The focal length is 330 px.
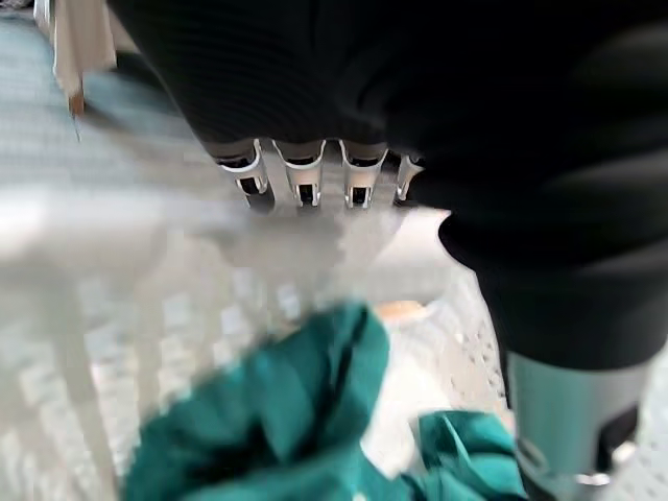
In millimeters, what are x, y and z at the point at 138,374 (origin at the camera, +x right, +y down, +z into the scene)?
(-47, 24, 75)

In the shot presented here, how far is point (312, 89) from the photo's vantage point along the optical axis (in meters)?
0.06

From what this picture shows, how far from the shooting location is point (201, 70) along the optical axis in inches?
2.34

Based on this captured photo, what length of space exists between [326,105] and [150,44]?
3.2 cm

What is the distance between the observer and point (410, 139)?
0.06 metres

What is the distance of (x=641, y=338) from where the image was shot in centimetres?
4.9

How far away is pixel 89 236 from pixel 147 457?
8.3 cm

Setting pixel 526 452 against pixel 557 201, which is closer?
pixel 557 201

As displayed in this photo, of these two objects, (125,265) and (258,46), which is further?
(125,265)

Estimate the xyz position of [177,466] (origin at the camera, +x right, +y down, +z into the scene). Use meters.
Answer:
(-0.036, 0.043, 0.072)

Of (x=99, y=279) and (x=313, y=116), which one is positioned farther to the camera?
(x=99, y=279)

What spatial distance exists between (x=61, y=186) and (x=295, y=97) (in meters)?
0.11

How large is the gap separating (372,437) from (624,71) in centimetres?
10.3

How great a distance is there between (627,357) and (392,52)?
0.195 feet

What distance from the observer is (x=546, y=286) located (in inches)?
2.04

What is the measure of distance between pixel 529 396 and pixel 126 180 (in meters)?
0.15

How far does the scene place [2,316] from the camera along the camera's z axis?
10.1 cm

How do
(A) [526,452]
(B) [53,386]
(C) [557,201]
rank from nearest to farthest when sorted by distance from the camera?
(C) [557,201]
(A) [526,452]
(B) [53,386]

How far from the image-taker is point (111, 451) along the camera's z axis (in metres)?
0.07

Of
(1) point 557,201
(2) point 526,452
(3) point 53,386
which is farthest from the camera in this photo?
(3) point 53,386

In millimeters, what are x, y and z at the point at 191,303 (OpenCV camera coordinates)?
(-38, 9, 83)

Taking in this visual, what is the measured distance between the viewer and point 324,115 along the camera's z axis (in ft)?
0.23

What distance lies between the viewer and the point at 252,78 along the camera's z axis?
0.06m
